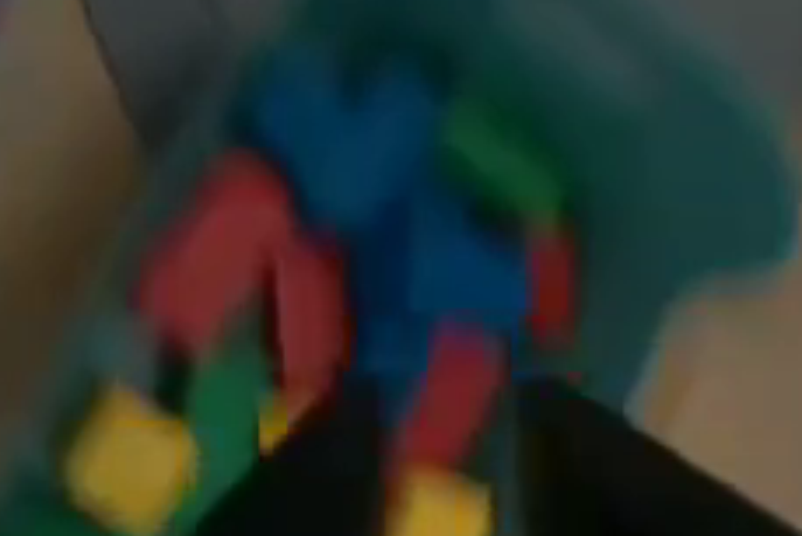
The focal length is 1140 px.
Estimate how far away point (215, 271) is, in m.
0.376
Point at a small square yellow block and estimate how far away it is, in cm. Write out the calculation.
Pixel: (127, 464)
Edges: (96, 520), (163, 413)
Apparent size = sqrt((163 - 96)^2 + (520 - 413)^2) = 126 px
Real size ≈ 4.0 cm
Depth = focal length * real size / apparent size = 1140 * 4.0 / 126 = 36.2 cm
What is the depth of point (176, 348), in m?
0.375
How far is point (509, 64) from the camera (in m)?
0.395
